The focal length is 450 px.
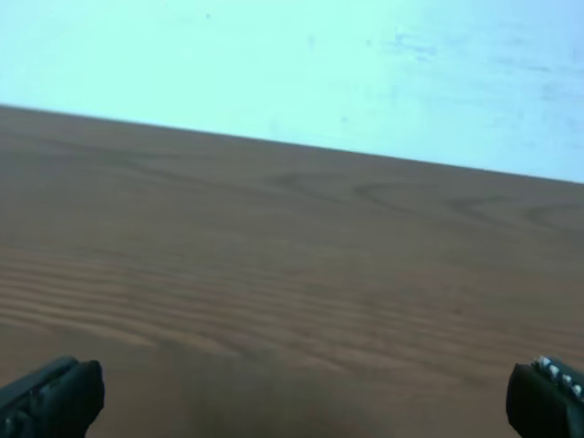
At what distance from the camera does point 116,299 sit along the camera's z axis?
354 mm

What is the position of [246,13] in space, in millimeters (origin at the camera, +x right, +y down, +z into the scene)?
(-52, -238, 525)

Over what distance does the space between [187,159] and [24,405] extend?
49.1 centimetres

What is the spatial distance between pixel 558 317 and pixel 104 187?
45.4 centimetres

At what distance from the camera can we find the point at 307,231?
45.0 centimetres

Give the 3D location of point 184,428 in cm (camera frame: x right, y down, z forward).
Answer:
(-6.5, 12.7, 27.4)

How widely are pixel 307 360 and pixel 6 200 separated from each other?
13.13 inches

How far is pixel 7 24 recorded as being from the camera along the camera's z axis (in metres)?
0.560

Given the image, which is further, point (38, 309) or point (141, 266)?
point (141, 266)

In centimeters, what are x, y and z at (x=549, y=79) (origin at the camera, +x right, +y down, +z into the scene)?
(31.0, -16.7, 53.0)

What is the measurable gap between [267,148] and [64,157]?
9.37 inches

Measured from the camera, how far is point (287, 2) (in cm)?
51.4

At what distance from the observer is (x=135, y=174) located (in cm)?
50.7

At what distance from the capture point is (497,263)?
436mm

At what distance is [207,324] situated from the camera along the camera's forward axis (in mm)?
341

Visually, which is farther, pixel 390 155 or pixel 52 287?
pixel 390 155

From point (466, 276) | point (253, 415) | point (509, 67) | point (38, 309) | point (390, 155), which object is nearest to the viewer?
point (253, 415)

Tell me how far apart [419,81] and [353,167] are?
13.1 centimetres

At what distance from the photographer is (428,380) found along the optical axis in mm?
318

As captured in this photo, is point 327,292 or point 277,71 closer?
point 327,292

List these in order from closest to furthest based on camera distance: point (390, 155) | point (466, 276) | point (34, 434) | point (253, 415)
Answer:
point (34, 434) < point (253, 415) < point (466, 276) < point (390, 155)

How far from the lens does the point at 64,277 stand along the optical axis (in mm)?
369

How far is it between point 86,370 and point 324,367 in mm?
252
